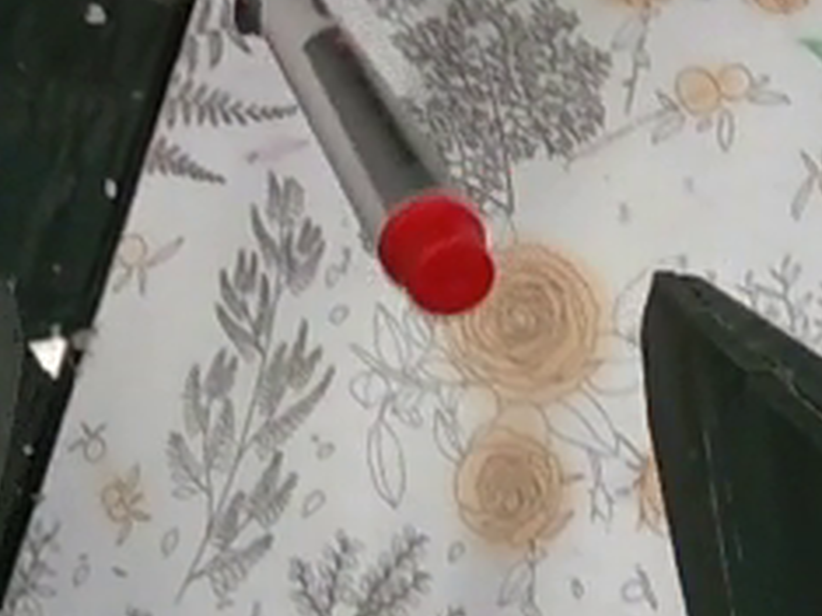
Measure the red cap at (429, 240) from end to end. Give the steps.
True size: about 1.1 cm
Edges: (411, 203), (464, 309)
Size in the image = sqrt((464 - 411)^2 + (309 - 203)^2) = 119 px
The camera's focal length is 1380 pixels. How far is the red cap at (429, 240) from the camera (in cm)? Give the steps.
Depth = focal length * true size / size in the image = 1380 * 1.1 / 119 = 12.8 cm
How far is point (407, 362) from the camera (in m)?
0.350
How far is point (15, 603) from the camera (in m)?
0.340
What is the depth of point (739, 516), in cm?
11.7
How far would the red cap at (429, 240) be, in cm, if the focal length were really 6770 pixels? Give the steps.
Depth = focal length * true size / size in the image = 6770 * 1.1 / 119 = 62.6 cm
